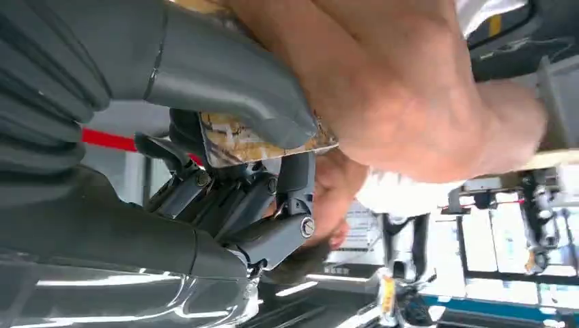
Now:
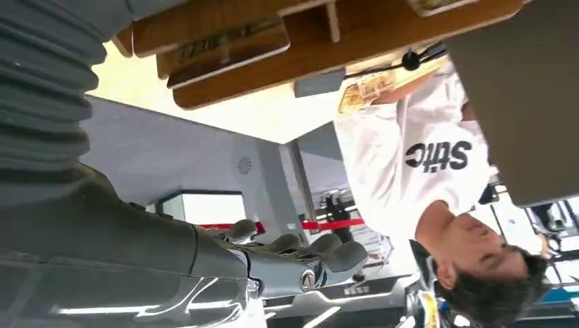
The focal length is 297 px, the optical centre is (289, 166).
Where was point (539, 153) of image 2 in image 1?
out of view
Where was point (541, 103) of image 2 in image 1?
out of view
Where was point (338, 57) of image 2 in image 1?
out of view
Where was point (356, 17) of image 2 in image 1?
out of view
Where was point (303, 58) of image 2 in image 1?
out of view
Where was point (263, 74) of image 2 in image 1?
out of view
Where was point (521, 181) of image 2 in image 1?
out of view
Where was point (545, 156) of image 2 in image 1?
out of view
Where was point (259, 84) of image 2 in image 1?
out of view
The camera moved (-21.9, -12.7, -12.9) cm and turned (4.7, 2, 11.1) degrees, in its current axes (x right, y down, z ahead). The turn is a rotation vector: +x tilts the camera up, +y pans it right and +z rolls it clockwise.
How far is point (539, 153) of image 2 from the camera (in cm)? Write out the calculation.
In image 1: out of view, so can't triangulate
Estimated depth: about 23.2 cm
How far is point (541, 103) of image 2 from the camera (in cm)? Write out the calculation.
In image 1: out of view, so can't triangulate
Estimated depth: about 24.6 cm
